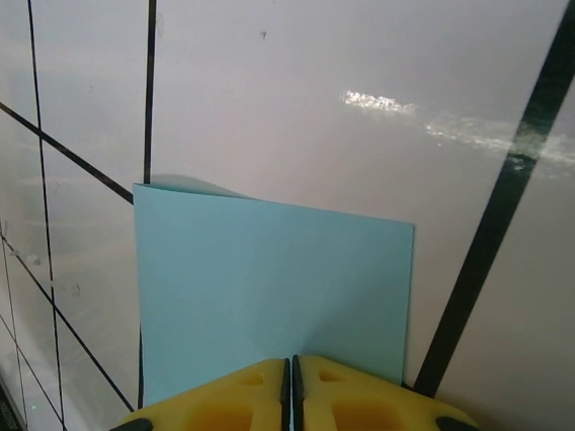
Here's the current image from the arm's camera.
Operator: Tell me how far into the scene pixel (149, 362) sits, measured from the camera. Give it in inches. A rough figure will do. Tell me briefly.
Robot: It's roughly 6 in from the lens.
Operator: Say whether pixel (236, 333) sits closer to the lens than pixel (54, 187) does.
Robot: Yes.
Operator: I'm trying to tell which is farther from the camera, pixel (322, 113) or pixel (127, 181). Tell me briefly.
Robot: The more distant is pixel (127, 181).
